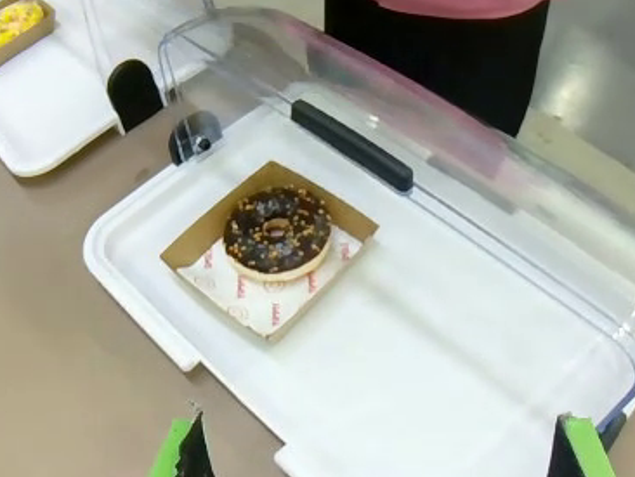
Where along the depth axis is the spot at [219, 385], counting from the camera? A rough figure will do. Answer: 19 in.
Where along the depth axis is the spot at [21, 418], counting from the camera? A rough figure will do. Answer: 19 in.
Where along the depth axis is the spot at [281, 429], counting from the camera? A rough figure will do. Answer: 18 in.
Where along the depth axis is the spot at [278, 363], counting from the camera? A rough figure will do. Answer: 19 in.
